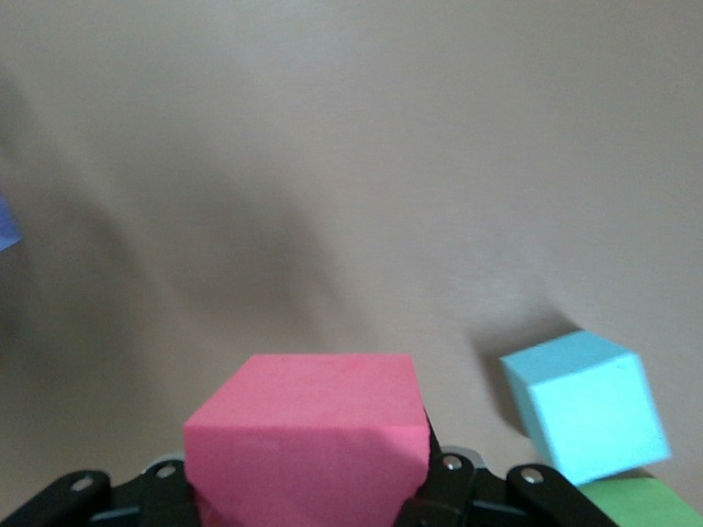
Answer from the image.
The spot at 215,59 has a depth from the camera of 28.4cm.
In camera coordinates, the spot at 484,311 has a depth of 28.6cm.
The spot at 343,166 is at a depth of 28.4cm.
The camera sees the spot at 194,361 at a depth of 29.9cm.
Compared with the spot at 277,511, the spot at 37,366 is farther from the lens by 20.4cm.
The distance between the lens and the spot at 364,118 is 28.1cm.
